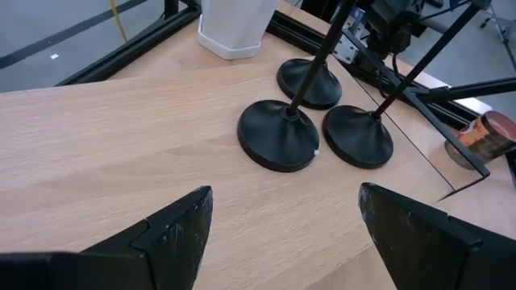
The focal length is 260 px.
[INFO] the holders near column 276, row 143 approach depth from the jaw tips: 8.7 cm
